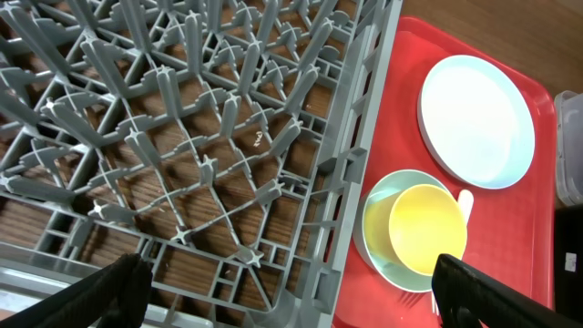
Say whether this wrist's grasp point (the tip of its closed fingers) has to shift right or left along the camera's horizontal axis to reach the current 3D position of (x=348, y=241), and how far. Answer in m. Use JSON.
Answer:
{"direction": "right", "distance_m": 0.042}

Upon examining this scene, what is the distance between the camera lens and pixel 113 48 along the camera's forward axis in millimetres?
271

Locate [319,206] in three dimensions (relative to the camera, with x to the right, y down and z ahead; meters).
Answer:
(0.027, 0.041, 0.296)

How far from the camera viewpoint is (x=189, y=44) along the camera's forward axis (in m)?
0.252

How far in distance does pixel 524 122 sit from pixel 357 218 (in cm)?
30.6

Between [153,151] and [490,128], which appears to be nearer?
[153,151]

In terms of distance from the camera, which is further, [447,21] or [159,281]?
[447,21]

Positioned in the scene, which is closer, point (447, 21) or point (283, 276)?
point (283, 276)

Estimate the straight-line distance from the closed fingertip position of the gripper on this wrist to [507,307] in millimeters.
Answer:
57

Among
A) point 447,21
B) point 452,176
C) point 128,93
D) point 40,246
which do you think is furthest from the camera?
point 447,21

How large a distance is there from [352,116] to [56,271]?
0.262 metres

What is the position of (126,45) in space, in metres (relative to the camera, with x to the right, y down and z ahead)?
(-0.162, -0.117, 0.286)

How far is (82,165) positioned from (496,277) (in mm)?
469

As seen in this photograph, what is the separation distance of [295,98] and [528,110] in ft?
1.130

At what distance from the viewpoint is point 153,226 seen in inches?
10.56

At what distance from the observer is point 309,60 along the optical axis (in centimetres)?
31.4

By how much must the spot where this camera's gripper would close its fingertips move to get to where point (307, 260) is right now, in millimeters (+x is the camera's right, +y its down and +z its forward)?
(14, 49, 161)

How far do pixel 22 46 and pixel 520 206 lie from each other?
1.952 feet

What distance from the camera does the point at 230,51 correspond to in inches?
11.75

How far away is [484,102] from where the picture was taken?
41.1 cm

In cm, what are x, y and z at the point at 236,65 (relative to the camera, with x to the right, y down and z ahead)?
(-6.0, -10.8, 31.8)

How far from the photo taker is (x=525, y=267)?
1.240ft

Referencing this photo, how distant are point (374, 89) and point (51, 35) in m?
0.290

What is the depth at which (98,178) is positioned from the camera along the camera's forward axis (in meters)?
0.251

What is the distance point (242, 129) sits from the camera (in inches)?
12.22

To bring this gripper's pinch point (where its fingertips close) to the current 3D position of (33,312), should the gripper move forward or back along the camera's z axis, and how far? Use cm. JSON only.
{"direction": "back", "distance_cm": 3.5}

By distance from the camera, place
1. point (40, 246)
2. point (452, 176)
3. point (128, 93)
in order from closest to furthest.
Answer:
point (40, 246), point (128, 93), point (452, 176)
